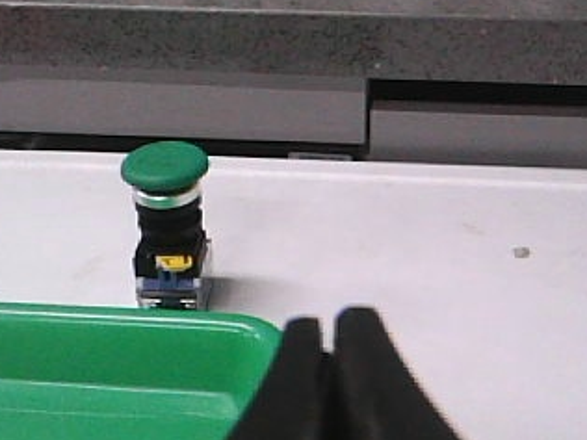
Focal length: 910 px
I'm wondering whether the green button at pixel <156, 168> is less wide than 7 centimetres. yep
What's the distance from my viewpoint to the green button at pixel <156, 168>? It's 39 centimetres away.
